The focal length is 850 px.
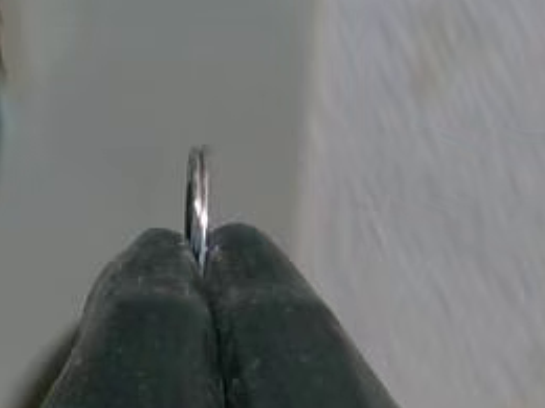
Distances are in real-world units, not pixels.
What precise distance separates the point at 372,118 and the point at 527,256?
0.117 ft

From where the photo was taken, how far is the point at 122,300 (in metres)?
0.075

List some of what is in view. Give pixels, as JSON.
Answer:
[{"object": "key ring", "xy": [198, 204]}]

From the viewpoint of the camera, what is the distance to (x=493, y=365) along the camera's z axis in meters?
0.161

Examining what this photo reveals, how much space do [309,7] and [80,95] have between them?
0.046 m

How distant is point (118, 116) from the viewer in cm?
16.0

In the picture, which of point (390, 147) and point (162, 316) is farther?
point (390, 147)

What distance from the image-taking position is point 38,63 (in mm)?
161

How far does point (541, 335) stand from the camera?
0.519 ft

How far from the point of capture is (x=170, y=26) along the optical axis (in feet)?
0.505

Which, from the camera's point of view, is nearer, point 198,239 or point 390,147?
point 198,239

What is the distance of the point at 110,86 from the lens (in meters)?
0.159

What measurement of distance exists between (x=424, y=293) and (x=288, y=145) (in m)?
0.037

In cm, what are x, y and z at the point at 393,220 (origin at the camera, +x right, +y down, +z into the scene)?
(2.1, 0.3, 15.8)

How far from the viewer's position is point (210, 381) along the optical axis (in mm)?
68

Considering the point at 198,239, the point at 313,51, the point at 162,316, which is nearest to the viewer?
the point at 162,316

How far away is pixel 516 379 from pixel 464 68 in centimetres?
5.7

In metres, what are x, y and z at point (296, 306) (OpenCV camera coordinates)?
(0.002, 0.009, 0.076)
